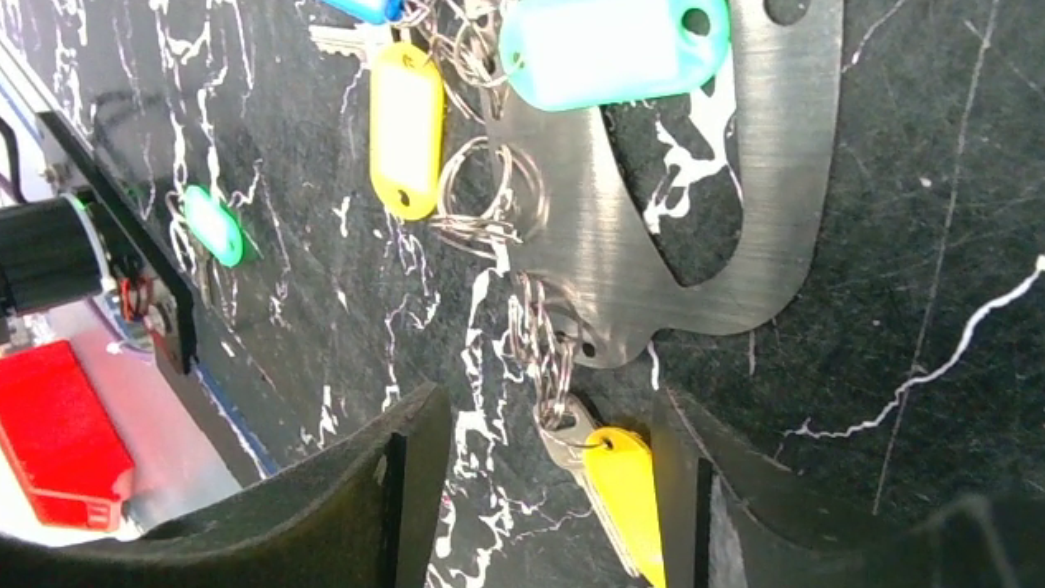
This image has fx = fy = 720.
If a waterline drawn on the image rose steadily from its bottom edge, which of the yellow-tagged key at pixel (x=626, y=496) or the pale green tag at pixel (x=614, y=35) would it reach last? the pale green tag
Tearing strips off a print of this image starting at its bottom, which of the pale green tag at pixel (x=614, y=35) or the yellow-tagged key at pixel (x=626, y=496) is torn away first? the yellow-tagged key
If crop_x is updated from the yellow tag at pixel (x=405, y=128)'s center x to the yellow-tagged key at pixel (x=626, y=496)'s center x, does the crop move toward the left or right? right
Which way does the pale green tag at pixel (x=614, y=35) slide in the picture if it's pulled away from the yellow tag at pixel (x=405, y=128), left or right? right
